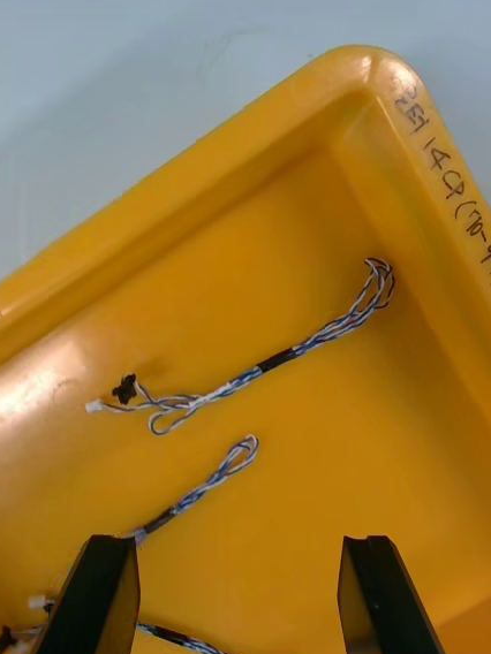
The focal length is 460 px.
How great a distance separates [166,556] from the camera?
251 millimetres

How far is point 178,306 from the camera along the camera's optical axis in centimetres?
22.9

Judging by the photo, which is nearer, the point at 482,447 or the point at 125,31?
the point at 125,31

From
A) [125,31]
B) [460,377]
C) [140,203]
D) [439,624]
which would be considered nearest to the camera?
[140,203]

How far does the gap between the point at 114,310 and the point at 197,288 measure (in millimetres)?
43

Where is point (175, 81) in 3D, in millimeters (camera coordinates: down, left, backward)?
(-118, 33, -216)

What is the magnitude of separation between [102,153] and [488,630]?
0.33 metres

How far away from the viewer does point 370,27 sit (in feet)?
0.71

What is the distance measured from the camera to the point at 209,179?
6.14 inches

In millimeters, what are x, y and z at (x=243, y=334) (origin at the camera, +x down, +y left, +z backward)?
(4, 1, -232)

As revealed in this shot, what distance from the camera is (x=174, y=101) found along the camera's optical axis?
0.22 meters

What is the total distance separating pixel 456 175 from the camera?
6.26 inches

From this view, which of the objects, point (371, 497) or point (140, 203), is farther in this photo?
point (371, 497)

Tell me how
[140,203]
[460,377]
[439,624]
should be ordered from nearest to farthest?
[140,203] → [460,377] → [439,624]

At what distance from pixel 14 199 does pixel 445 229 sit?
0.647 ft

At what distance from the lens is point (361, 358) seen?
0.775ft

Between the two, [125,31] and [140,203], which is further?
[125,31]

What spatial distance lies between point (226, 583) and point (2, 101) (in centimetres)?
27.7

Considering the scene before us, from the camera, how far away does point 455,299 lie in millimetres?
195

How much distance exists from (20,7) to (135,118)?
71 mm

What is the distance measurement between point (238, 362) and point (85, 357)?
0.08 meters

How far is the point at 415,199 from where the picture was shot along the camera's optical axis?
0.563ft

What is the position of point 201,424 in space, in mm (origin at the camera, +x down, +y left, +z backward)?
(51, 23, -239)
